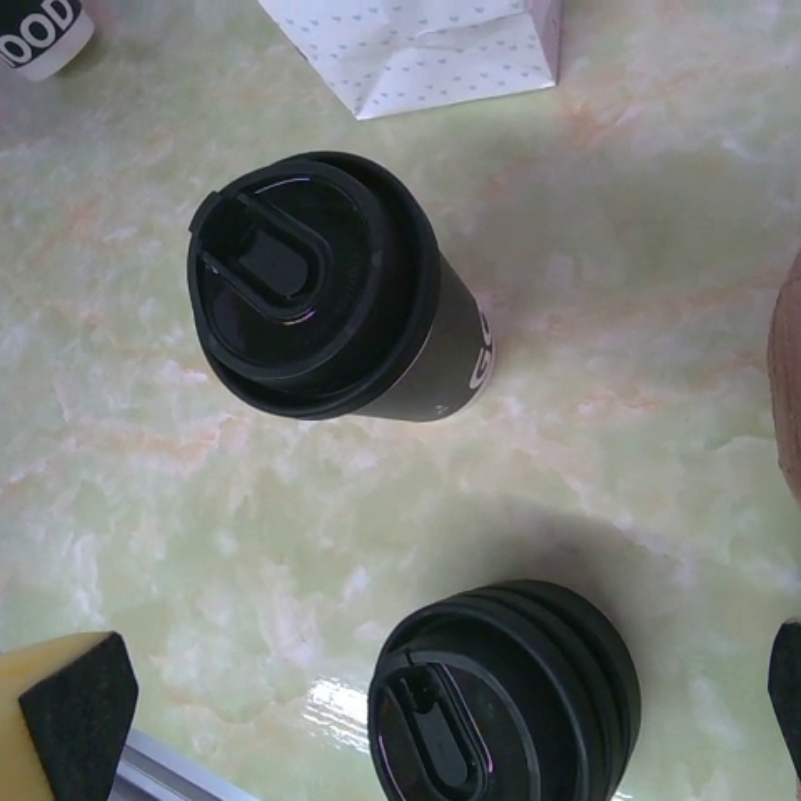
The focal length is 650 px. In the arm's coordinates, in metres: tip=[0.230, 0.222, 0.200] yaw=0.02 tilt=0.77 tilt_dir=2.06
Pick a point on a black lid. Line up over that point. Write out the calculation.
Black lid: at (498, 705)
Going straight down, the gripper lands at: (638, 587)
Gap right in the picture: about -0.034 m
Gap up in the picture: about -0.031 m
Picture right, in the arm's axes = (cos(yaw), sin(yaw)) = (cos(0.02), sin(0.02)) = (1.000, 0.020)
Picture up, in the arm's axes = (-sin(yaw), cos(yaw)) = (-0.020, 1.000)
Move = gap right * picture right + gap up * picture up = -0.034 * (1.000, 0.020) + (-0.031) * (-0.020, 1.000) = (-0.033, -0.032) m
Goal = tip + move = (0.230, 0.222) + (-0.033, -0.032) = (0.197, 0.190) m
Length of the move = sqrt((-0.033)^2 + (-0.032)^2) = 0.046 m
Lined up already (within 0.02 m)? 0.046 >= 0.02, so no
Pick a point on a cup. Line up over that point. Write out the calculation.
Cup: at (331, 307)
Going straight down, the gripper lands at: (638, 587)
Gap right in the picture: about -0.062 m
Gap up in the picture: about 0.086 m
Picture right, in the arm's axes = (cos(yaw), sin(yaw)) = (cos(0.02), sin(0.02)) = (1.000, 0.020)
Picture up, in the arm's axes = (-sin(yaw), cos(yaw)) = (-0.020, 1.000)
Move = gap right * picture right + gap up * picture up = -0.062 * (1.000, 0.020) + 0.086 * (-0.020, 1.000) = (-0.064, 0.085) m
Goal = tip + move = (0.230, 0.222) + (-0.064, 0.085) = (0.166, 0.307) m
Length of the move = sqrt((-0.064)^2 + 0.085^2) = 0.106 m
Lined up already (within 0.02 m)? 0.106 >= 0.02, so no
